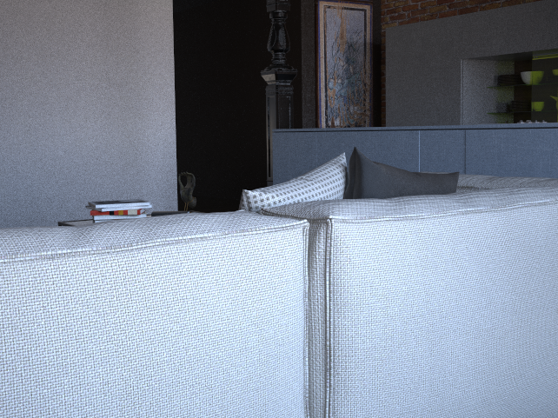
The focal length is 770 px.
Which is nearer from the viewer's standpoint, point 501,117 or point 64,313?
point 64,313

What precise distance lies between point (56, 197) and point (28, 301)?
554 cm

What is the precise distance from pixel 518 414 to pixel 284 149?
132 inches

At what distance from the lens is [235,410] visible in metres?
1.51

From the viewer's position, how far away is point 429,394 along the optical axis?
182 centimetres

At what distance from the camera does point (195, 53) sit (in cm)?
980

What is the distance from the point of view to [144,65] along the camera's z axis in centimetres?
700

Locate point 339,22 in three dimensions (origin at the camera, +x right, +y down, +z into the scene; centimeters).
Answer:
(64, -199, 824)

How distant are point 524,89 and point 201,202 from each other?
3797 mm

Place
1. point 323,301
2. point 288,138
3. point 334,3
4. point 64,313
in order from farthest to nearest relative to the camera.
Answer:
1. point 334,3
2. point 288,138
3. point 323,301
4. point 64,313

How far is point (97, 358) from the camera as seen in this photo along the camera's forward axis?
133 cm

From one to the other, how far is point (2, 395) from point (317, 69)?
716cm

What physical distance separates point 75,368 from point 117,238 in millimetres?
256

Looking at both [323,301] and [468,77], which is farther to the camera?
[468,77]

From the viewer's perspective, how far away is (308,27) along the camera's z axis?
8064mm

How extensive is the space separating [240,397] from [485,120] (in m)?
6.05

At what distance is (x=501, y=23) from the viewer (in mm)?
6526

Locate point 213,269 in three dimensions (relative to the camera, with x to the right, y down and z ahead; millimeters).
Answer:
(-128, 118, 1498)

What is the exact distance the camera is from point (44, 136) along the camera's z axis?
6502mm

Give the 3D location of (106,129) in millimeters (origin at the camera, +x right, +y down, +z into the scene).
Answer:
(-1553, -720, 6832)

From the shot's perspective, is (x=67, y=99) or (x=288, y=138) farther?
(x=67, y=99)

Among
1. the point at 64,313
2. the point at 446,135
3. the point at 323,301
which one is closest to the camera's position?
the point at 64,313

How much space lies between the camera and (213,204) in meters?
8.75
